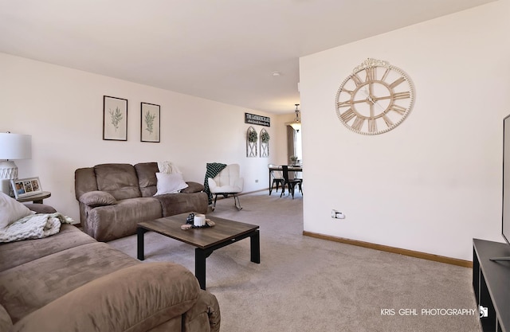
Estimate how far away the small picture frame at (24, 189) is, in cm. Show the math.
Opposite edges: (12, 189), (40, 182)
Real size ≈ 32.7 cm
Size in pixels = √((40 - 12)² + (189 - 182)²) = 29 px
Focal length ≈ 250 px
Distance = focal length · real size / size in pixels = 250 · 32.7 / 29 = 281.9 cm
